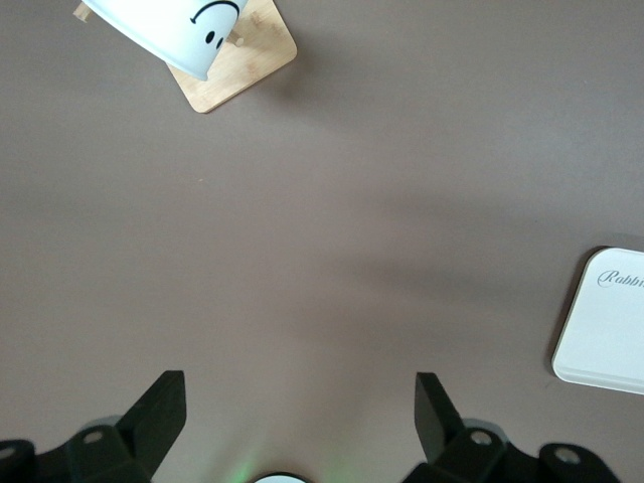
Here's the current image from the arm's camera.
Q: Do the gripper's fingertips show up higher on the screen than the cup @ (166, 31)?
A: no
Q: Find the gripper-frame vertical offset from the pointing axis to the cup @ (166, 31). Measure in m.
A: 0.193 m up
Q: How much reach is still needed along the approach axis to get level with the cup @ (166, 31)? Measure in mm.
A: approximately 103 mm
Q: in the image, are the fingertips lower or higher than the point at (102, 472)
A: higher
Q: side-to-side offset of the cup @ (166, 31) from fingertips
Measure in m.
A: 0.093 m to the left
